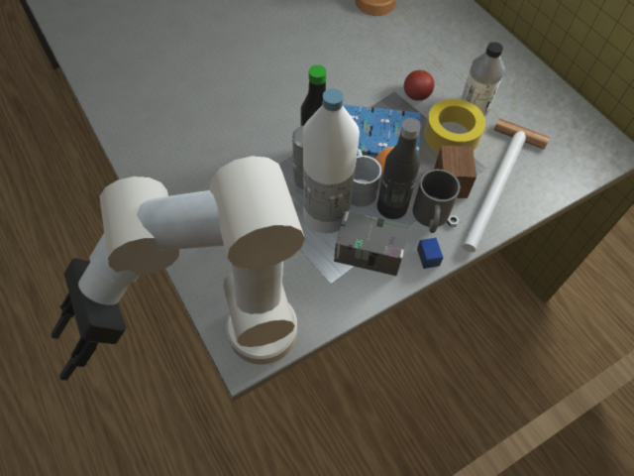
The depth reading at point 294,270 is 102.7 cm.
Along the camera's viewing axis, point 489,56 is 110.2 cm out.
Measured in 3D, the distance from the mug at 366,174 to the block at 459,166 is 17.7 cm.
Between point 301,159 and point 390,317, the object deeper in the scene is point 390,317.
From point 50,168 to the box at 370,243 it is 159.0 cm.
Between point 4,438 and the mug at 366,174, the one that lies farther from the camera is point 4,438.
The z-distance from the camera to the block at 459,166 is 106.6 cm.
